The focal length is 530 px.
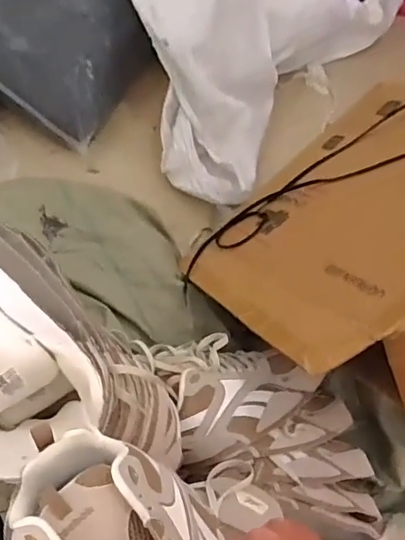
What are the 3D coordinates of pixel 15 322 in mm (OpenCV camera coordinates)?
(-159, 45, 440)

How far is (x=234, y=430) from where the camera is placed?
22.86 inches

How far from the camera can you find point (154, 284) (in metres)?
0.724

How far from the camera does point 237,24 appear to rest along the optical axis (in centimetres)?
105.1

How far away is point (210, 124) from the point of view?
1020 mm

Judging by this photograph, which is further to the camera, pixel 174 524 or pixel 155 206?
pixel 155 206

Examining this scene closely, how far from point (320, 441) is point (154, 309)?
0.265m

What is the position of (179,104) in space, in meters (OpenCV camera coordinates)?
(-0.049, -0.274, 1.037)

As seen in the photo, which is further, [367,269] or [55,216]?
[55,216]

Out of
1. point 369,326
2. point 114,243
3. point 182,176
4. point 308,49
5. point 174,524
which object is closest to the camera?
point 174,524

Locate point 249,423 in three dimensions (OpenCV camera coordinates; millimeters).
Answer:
(53, 173, 587)

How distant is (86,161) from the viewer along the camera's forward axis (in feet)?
3.377

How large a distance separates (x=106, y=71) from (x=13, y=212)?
41.8 cm

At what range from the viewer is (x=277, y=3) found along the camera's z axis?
3.774ft

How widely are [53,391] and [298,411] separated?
295 mm

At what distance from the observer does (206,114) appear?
3.343 feet

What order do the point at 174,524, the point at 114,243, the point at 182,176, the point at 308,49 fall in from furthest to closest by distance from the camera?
the point at 308,49 → the point at 182,176 → the point at 114,243 → the point at 174,524

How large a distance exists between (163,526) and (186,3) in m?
0.938

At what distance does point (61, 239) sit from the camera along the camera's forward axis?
2.284 ft

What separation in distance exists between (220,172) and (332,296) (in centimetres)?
46.1

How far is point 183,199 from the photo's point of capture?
1.024 metres

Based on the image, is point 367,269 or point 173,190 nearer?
point 367,269

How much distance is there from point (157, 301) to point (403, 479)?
0.420 meters
